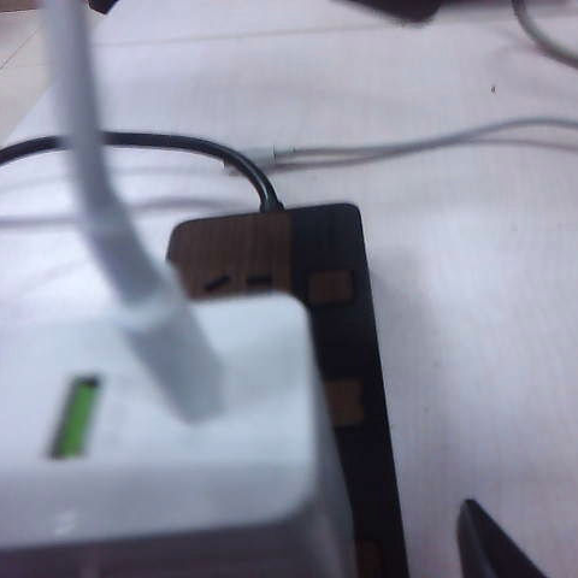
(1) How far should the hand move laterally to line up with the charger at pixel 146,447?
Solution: 1.6 cm to the left
